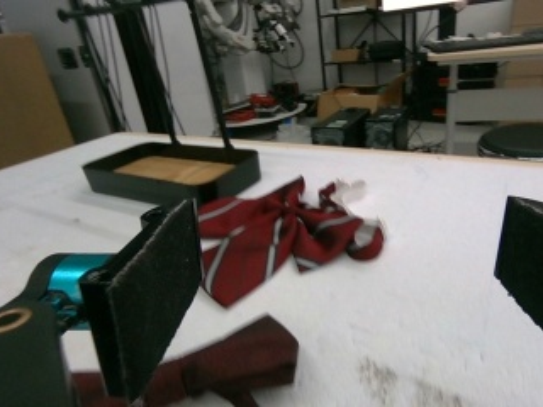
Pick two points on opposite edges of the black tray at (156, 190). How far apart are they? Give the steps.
Real span ≈ 19.8 cm
Edge pixels: (85, 173), (258, 173)
Apparent span = 258 - 85 = 173 px
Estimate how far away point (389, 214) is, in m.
0.307
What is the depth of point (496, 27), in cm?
256.7
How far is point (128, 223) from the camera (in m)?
0.345
